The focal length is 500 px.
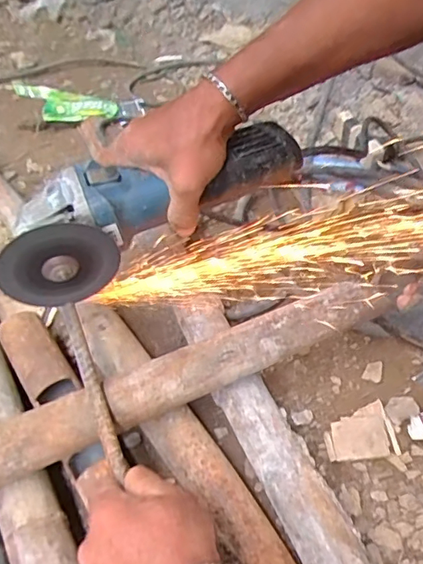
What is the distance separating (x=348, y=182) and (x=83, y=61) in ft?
1.948

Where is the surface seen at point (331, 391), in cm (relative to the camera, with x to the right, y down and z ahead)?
(13.0, 11.9, 53.2)

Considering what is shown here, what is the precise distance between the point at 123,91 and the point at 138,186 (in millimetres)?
593

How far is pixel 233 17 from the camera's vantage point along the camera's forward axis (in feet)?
3.690

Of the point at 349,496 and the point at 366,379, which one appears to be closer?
the point at 349,496

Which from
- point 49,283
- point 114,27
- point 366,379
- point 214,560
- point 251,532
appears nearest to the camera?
point 214,560

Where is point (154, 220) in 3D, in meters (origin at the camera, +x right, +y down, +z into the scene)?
(-0.050, -0.055, 0.459)

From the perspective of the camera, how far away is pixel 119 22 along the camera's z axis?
1154 mm

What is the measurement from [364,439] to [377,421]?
0.023m

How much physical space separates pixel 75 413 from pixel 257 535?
17.6 centimetres

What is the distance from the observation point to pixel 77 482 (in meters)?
0.440

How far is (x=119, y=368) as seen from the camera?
1.657ft

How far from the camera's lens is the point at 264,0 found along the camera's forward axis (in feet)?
3.898

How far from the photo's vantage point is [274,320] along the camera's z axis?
0.469 metres

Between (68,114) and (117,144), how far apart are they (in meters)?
0.485

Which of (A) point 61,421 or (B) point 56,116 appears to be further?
(B) point 56,116

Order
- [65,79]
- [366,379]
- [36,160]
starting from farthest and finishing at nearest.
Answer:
[65,79], [36,160], [366,379]

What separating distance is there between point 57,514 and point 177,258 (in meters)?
0.248

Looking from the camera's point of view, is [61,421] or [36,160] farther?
[36,160]

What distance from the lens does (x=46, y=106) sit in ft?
2.911

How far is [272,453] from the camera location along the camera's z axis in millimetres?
436

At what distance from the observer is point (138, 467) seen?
1.206 ft

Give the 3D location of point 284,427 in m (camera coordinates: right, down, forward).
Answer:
(0.067, 0.134, 0.454)
